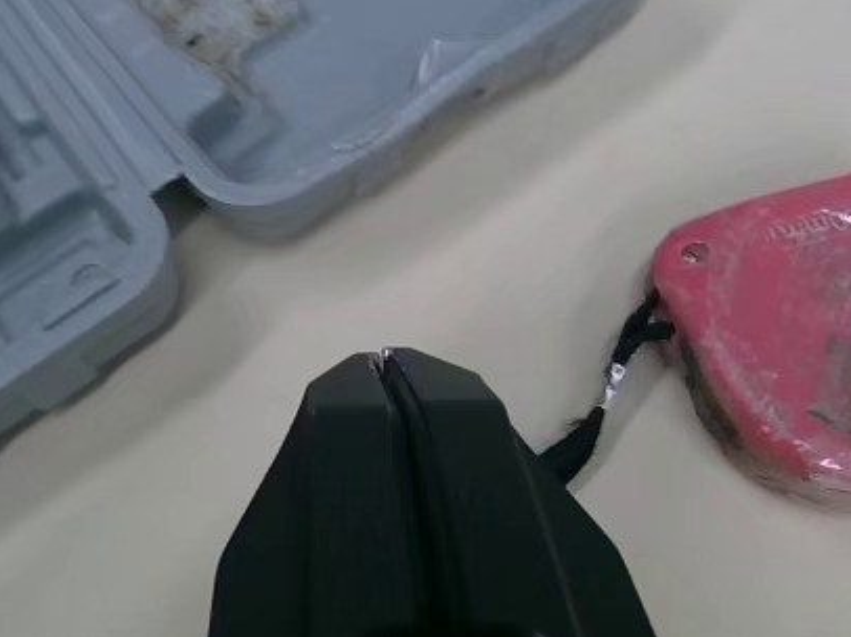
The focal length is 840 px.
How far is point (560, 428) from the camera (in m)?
0.149
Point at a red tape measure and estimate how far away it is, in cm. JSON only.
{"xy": [835, 340], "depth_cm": 13.7}
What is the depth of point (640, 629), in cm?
6.0
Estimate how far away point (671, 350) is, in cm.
15.2
